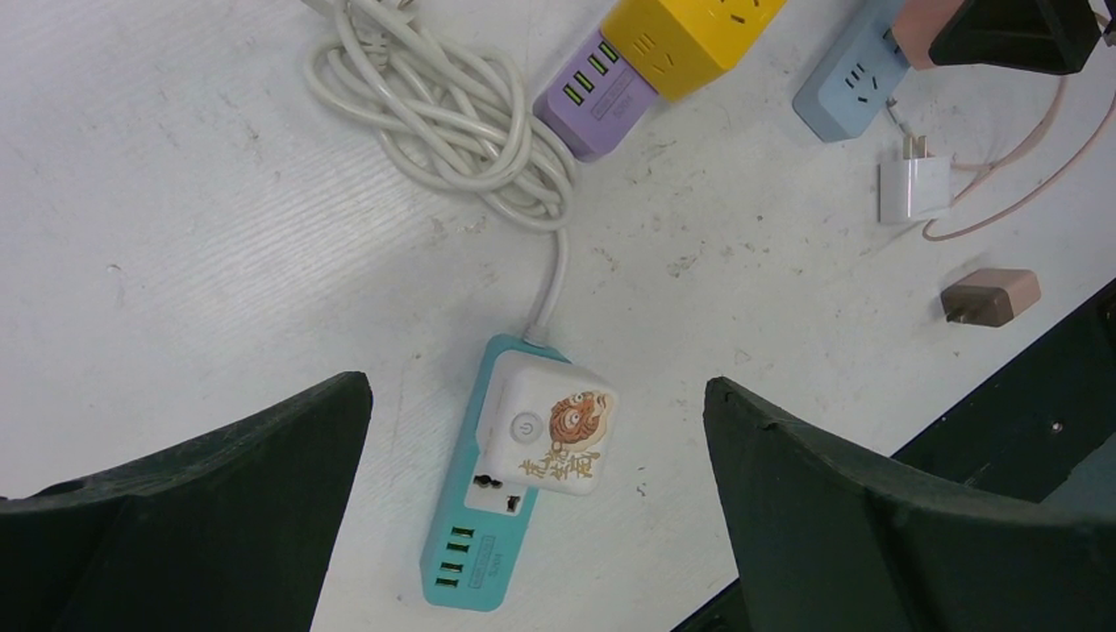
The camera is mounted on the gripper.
If something is placed just left of the white adapter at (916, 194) in the picture, is it on the side of the white adapter that faces the teal power strip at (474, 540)?
a. no
b. yes
-> b
For a grab at the centre of this view, which way should the robot correct to get the white adapter, left or right?
a. left
b. right
-> b
